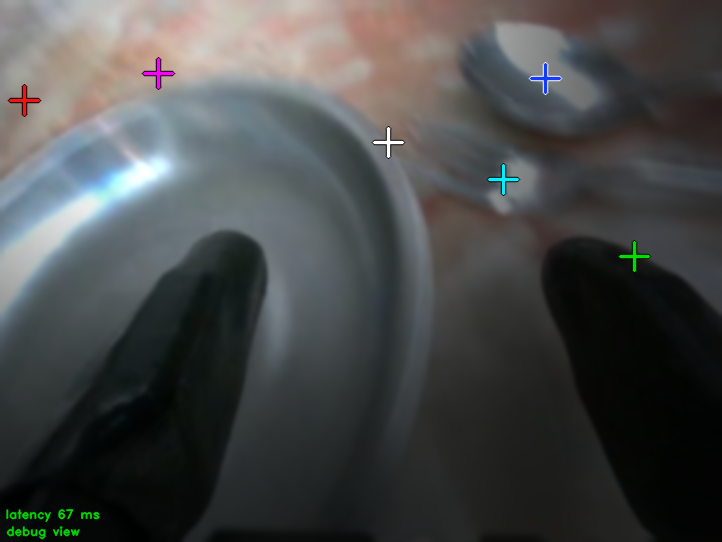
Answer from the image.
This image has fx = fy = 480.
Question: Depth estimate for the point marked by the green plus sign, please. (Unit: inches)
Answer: 3.2 inches.

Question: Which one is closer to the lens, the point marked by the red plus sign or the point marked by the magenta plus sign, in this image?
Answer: The point marked by the magenta plus sign.

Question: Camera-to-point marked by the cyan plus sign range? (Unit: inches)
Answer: 5.3 inches.

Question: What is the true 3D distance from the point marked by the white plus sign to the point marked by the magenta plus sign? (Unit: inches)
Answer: 7.2 inches.

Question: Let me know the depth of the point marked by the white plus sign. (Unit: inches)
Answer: 5.8 inches.

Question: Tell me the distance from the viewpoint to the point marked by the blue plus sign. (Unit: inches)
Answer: 5.3 inches.

